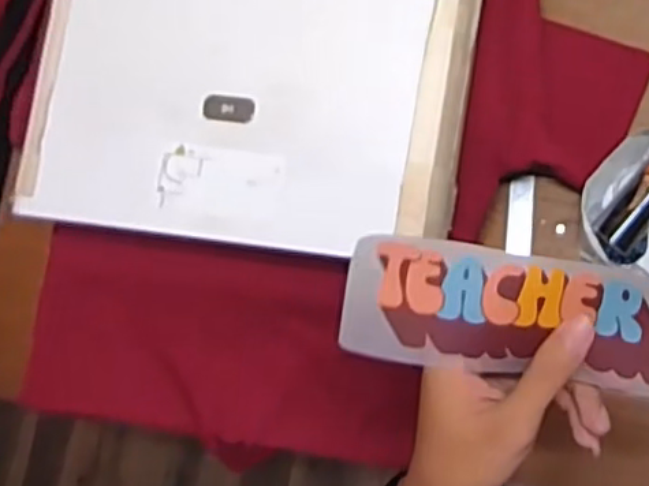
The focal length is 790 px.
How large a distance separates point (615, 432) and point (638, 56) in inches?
16.19

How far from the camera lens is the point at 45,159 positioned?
0.837 m

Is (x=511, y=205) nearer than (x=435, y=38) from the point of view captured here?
No

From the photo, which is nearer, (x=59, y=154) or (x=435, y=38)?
(x=435, y=38)

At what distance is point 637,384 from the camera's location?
355mm

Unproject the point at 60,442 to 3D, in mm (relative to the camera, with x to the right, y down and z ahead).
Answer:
(-527, 426, 1886)

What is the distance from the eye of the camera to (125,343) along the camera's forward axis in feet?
3.037

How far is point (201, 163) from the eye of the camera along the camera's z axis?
0.785 meters

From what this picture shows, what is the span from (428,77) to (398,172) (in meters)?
0.091

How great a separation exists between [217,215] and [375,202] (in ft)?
0.473

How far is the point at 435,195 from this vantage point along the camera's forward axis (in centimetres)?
71.6

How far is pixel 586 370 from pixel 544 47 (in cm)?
55.9

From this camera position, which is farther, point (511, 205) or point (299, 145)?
point (511, 205)

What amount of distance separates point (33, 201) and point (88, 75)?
12.7cm

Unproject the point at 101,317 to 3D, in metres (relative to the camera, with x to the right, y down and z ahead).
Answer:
(-0.220, 0.079, 0.930)

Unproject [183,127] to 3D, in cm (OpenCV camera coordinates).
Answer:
(-11.9, -10.6, 79.7)

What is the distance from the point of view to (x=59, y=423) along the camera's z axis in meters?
1.895

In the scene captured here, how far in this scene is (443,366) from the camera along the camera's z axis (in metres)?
0.373

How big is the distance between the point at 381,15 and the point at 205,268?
324 millimetres

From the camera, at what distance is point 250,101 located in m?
0.775

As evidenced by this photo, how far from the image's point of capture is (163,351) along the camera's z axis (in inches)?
35.91
